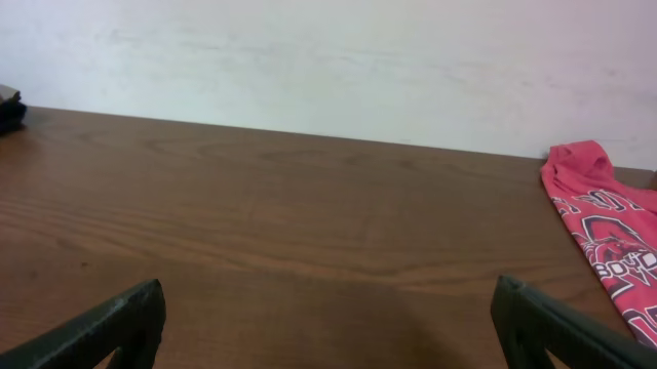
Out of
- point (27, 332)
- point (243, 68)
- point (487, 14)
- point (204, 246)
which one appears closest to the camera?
point (27, 332)

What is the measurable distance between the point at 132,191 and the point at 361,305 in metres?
0.321

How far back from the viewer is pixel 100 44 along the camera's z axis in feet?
1.850

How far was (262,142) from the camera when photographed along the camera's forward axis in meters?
0.570

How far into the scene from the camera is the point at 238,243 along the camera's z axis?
35.6cm

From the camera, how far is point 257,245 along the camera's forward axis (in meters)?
0.355

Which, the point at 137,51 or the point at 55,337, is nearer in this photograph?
the point at 55,337

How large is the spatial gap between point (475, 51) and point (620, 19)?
7.74 inches

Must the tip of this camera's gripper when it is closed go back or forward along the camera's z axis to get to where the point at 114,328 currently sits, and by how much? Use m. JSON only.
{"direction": "back", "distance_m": 0.021}

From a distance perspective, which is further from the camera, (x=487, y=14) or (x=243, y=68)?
(x=243, y=68)

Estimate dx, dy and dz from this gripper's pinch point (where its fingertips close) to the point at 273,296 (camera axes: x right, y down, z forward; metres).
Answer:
(-0.047, 0.068, 0.205)

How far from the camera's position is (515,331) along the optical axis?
84 millimetres

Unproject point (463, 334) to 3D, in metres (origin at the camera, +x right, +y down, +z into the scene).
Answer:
(0.117, 0.129, 0.281)

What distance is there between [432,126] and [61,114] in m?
0.680

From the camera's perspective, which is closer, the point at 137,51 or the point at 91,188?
the point at 91,188

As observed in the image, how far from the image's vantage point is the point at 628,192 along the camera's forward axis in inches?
19.26

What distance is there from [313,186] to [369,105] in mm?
196

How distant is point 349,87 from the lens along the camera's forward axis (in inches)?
21.95

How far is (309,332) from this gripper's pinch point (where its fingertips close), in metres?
0.198

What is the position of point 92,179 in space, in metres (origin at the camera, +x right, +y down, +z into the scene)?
(-0.307, -0.004, 0.437)

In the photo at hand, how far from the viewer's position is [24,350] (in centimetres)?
5.8

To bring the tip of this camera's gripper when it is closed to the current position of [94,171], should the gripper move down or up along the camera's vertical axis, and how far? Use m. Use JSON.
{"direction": "up", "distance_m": 0.051}

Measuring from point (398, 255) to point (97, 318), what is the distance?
319 mm

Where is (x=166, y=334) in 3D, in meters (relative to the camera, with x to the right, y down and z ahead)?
(-0.125, 0.119, 0.260)

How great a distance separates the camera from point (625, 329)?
29.8cm

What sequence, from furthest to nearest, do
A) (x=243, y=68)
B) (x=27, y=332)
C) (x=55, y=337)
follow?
(x=243, y=68) → (x=27, y=332) → (x=55, y=337)

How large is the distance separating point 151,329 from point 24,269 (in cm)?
31.8
